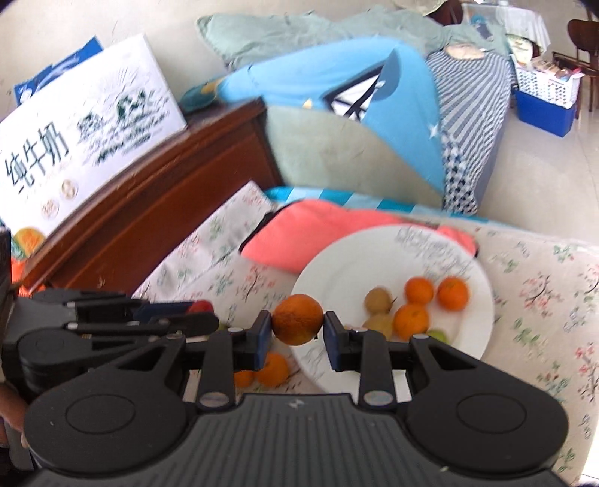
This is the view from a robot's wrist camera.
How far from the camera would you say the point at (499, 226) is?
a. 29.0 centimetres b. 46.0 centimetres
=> a.
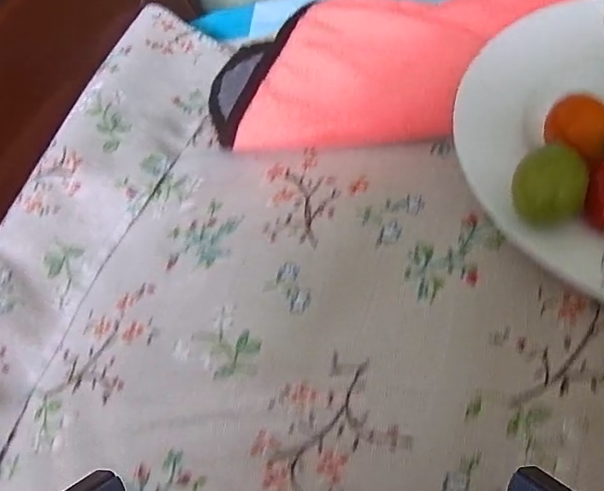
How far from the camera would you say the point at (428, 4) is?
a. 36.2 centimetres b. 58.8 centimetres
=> a.
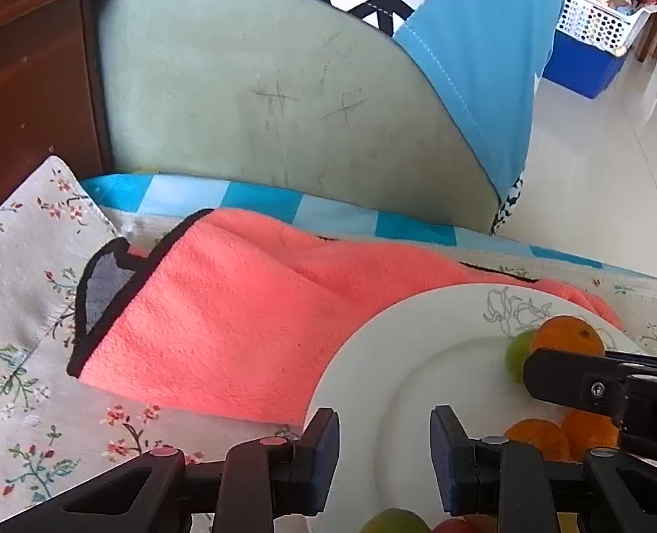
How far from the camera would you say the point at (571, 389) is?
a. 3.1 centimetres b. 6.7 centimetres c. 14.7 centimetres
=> c.
